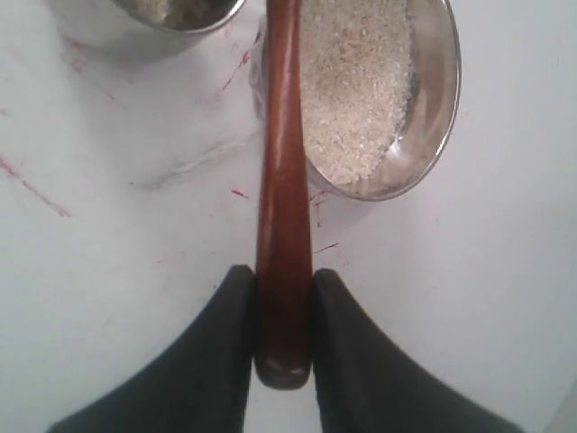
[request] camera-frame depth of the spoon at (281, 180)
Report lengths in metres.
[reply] 0.115 metres.
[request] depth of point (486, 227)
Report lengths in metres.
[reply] 0.438 metres.
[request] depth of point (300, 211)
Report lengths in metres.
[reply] 0.115 metres.
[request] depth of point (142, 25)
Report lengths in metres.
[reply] 0.169 metres.
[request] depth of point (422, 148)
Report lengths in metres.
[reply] 0.289 metres.
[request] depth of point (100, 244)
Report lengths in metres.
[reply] 0.235 metres.
